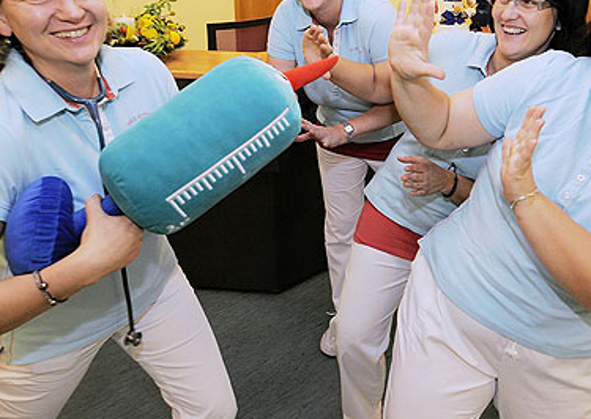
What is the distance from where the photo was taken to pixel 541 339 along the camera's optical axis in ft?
3.49

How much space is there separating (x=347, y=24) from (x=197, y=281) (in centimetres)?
146

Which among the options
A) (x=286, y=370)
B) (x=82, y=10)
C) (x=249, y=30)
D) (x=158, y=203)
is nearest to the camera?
(x=158, y=203)

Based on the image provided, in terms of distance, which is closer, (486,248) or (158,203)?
(158,203)

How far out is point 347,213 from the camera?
6.54ft

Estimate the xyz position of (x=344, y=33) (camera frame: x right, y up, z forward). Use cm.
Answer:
(17, 59, 177)

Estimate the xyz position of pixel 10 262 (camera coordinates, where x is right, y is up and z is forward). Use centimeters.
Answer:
(-49, -9, 95)

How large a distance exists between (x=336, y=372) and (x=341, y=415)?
220 mm

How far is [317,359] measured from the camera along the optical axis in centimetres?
221

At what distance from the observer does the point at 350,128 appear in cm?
176

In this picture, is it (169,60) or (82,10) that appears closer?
(82,10)

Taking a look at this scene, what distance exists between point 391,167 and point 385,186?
56 millimetres

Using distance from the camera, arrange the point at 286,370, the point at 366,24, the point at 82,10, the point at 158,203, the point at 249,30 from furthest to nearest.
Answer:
the point at 249,30 > the point at 286,370 > the point at 366,24 > the point at 82,10 > the point at 158,203

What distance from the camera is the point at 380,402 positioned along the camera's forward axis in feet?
5.87

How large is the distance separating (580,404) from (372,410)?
746 millimetres

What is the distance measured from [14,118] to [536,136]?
3.00ft

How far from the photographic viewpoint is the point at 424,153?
1414 millimetres

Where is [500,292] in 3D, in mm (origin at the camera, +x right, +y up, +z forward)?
(422, -170, 1087)

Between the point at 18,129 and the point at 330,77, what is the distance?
92 centimetres

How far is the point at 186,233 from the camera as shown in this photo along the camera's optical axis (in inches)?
99.2

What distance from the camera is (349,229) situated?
2.01 metres

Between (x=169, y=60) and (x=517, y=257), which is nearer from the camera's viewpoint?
(x=517, y=257)

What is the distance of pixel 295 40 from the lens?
6.13ft
